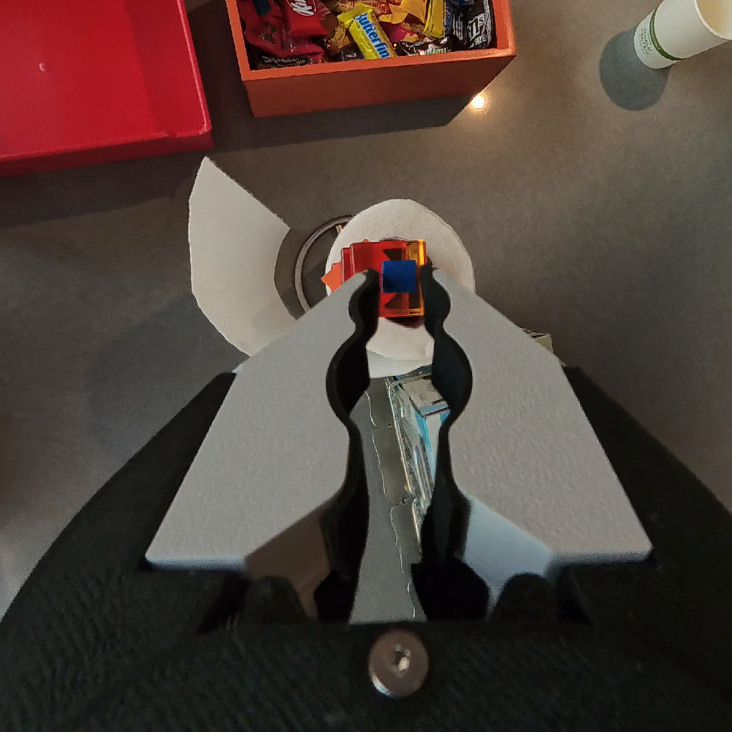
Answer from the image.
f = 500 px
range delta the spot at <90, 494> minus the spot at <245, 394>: 0.46 metres.
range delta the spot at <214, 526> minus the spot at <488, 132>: -0.46 metres.
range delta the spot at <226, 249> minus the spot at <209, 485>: 0.23 metres.
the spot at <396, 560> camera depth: 0.61 metres.
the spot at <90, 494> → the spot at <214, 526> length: 0.56 metres.
